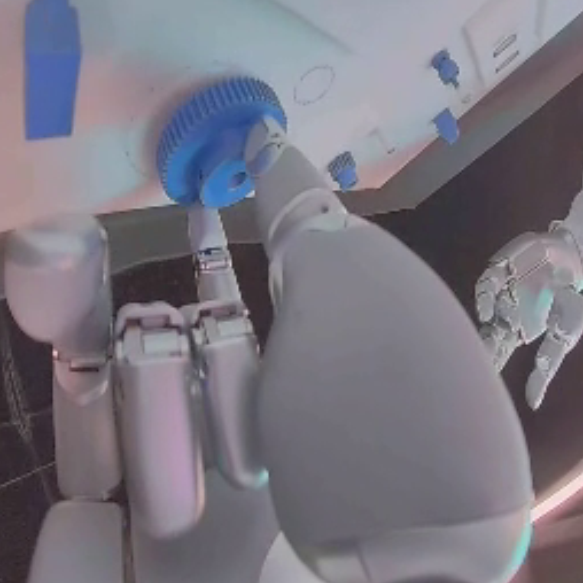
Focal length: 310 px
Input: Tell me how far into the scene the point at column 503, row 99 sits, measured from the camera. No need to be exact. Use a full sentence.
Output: The z-distance from the camera to the point at column 503, row 99 is 0.31 meters.
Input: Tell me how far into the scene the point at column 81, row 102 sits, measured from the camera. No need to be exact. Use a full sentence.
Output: The z-distance from the camera to the point at column 81, row 102 is 0.08 meters.
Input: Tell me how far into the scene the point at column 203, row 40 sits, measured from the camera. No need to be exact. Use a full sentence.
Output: The z-distance from the camera to the point at column 203, row 40 is 0.09 meters.
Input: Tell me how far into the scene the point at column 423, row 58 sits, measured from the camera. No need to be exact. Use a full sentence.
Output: The z-distance from the camera to the point at column 423, row 58 is 0.16 meters.
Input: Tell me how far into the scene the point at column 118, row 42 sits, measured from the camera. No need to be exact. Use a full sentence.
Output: The z-distance from the camera to the point at column 118, row 42 is 0.07 meters.
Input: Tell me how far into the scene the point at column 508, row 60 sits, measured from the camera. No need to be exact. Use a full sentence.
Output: The z-distance from the camera to the point at column 508, row 60 is 0.20 meters.
